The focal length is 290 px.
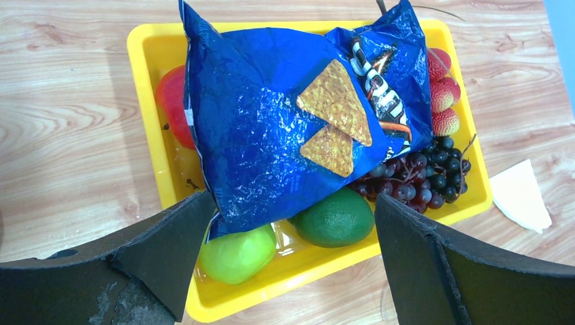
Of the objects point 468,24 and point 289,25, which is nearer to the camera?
point 289,25

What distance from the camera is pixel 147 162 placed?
11.10 inches

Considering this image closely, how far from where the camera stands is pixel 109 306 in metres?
0.07

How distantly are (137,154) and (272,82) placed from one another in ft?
0.53

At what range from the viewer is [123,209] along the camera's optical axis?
27.0 centimetres

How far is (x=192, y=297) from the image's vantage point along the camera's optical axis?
0.23 metres

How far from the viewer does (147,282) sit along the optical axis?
88 mm

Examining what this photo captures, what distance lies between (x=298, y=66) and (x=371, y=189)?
6.48 inches

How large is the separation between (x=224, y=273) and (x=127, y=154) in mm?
147

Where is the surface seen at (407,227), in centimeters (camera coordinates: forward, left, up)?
(10.7, -4.2, -2.3)

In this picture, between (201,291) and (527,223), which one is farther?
(527,223)

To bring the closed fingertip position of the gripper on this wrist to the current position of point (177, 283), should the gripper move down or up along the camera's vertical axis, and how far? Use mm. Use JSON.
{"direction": "down", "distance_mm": 28}

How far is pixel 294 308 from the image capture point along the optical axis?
1.045 ft

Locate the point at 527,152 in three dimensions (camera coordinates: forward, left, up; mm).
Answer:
(504, -409, 22)

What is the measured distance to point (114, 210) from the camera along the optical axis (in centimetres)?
26.7

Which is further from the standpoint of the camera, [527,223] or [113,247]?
[527,223]

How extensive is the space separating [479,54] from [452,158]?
244 millimetres

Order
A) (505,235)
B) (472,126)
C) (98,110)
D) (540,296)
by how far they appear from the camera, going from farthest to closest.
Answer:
(505,235), (472,126), (98,110), (540,296)

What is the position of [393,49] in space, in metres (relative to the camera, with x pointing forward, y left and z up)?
(0.285, -0.099, 0.113)

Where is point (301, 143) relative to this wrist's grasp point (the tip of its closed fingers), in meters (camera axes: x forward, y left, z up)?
(0.067, -0.008, 0.033)

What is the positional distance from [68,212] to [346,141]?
24.8cm

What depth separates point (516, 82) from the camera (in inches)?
20.31

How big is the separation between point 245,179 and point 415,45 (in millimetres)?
222

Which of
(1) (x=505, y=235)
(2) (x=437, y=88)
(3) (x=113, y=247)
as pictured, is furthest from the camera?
(1) (x=505, y=235)

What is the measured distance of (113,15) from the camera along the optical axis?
286 mm

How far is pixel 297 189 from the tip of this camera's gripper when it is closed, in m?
0.08

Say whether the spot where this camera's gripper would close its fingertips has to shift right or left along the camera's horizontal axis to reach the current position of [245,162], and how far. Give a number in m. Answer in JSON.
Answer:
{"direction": "left", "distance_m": 0.032}
